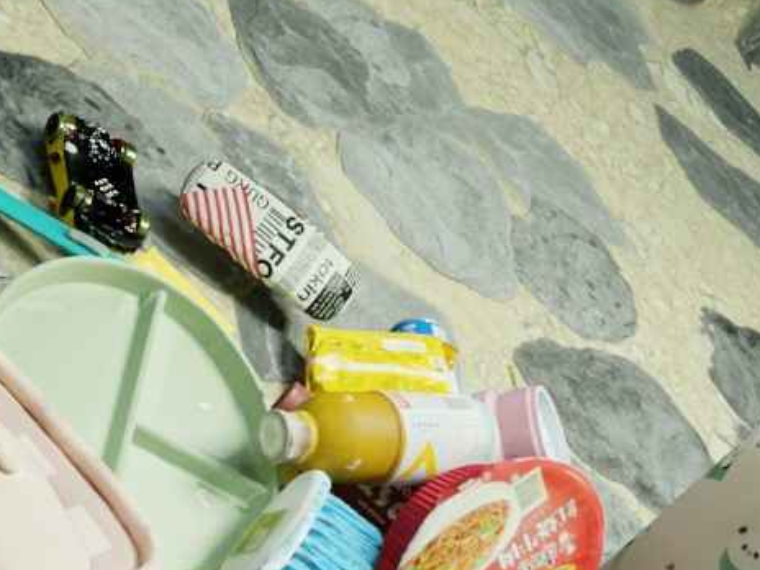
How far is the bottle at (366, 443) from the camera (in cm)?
105.6
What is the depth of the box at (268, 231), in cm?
122.8
